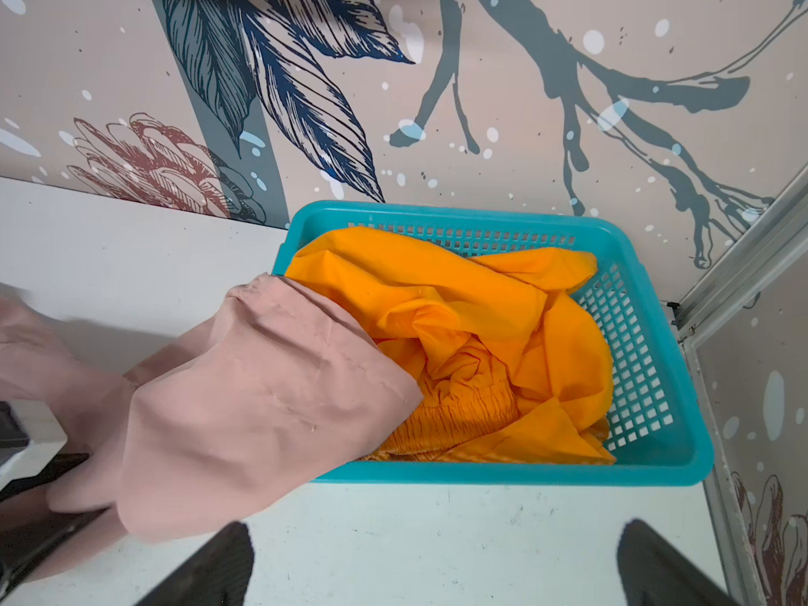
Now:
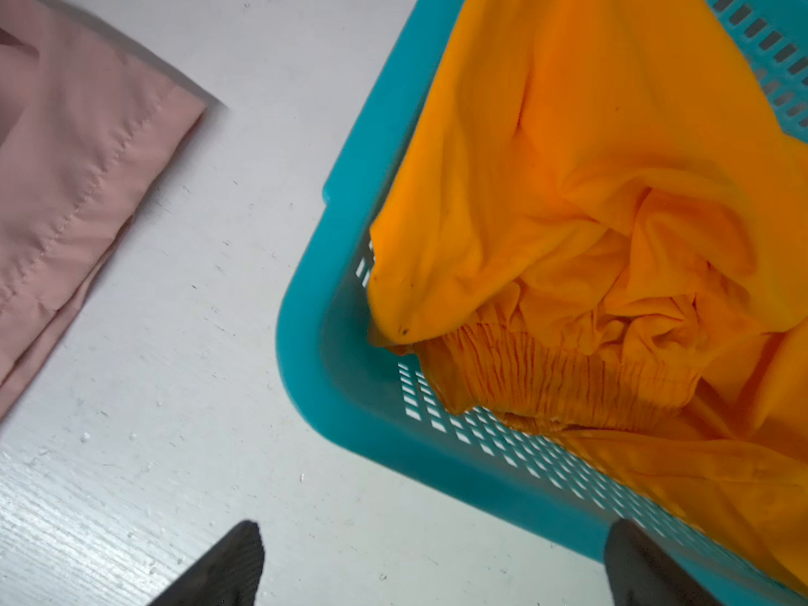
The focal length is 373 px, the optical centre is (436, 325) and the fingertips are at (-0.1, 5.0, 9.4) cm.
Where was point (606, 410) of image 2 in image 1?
[460, 431]
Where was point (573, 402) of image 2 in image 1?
[435, 437]
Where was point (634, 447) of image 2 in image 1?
[477, 443]
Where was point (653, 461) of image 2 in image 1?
[488, 444]
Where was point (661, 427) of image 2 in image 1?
[502, 425]
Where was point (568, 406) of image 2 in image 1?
[432, 441]
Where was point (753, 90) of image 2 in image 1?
[438, 254]
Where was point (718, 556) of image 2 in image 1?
[534, 467]
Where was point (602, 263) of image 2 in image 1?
[414, 355]
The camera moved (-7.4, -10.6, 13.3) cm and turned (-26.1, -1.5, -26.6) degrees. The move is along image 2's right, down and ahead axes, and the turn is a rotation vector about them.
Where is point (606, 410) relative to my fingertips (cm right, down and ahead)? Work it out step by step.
In image 1: (460, 431)
Lens distortion: small
Corrected for the turn = (460, 431) rotated by (26.1, 1.5, 26.6) degrees = (459, 265)
Disparity in x = 459 - 606 = -147 px
Pixels from centre = 459 - 436 = 23 px
Depth = (focal length · move right - pixels from centre · move ahead) / disparity = (373 · (-7.4) - 23 · 13.3) / (-147) = (-2760.2 - 305.9) / (-147) = -3066.1 / (-147) = 20.9 cm
Right of the camera ≈ 9.5 cm
Down from the camera ≈ 4.5 cm
Offset = (right, down, depth) - fingertips = (9.5, 4.5, 20.9) - (-0.1, 5.0, 9.4) = (9.6, -0.5, 11.5) cm
Between the fingers? no
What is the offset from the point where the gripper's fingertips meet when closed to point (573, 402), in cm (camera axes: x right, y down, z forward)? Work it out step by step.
In image 1: (435, 437)
Lens distortion: small
Corrected for the turn = (435, 437) rotated by (26.1, 1.5, 26.6) degrees = (435, 260)
Disparity in y = 260 - 402 = -142 px
Pixels from centre = 260 - 325 = -65 px
Depth = (focal length · move down - pixels from centre · move ahead) / disparity = (373 · (-10.6) - (-65) · 13.3) / (-142) = (-3953.8 - (-864.5)) / (-142) = -3089.3 / (-142) = 21.8 cm
Right of the camera ≈ 8.0 cm
Down from the camera ≈ 4.3 cm
Offset = (right, down, depth) - fingertips = (8.0, 4.3, 21.8) - (-0.1, 5.0, 9.4) = (8.1, -0.7, 12.4) cm
Between the fingers? no
